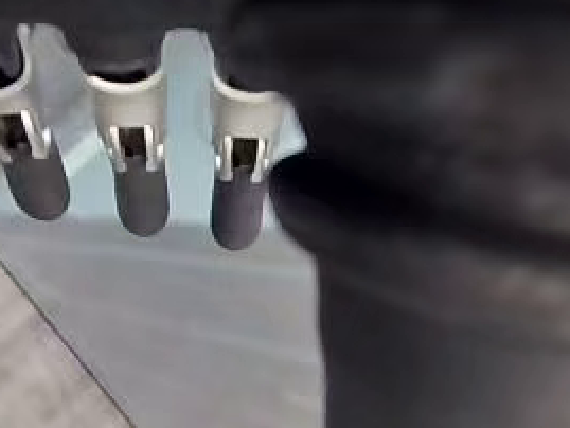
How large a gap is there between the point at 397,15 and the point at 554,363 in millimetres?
32

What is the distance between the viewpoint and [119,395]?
71.0 centimetres

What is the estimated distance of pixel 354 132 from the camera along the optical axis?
0.066m

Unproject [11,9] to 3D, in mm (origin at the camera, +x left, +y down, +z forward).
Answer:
(38, -28, 92)

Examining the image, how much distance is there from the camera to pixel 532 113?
2.28 inches

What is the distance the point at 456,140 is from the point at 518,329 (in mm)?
17

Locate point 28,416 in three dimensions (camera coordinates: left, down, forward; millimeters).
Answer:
(290, 225, 671)

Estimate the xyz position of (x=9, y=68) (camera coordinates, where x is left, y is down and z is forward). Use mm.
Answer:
(51, -27, 122)

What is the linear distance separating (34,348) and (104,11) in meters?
0.665

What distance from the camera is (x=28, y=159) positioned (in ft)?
0.514

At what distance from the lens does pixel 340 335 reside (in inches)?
2.72

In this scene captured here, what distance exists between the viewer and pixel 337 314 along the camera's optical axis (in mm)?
69

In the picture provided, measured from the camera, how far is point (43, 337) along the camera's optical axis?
688 millimetres

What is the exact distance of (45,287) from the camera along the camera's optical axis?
614mm

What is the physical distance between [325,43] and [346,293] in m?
0.024

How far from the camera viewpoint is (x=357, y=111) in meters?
0.065

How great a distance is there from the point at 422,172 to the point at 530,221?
0.010 metres
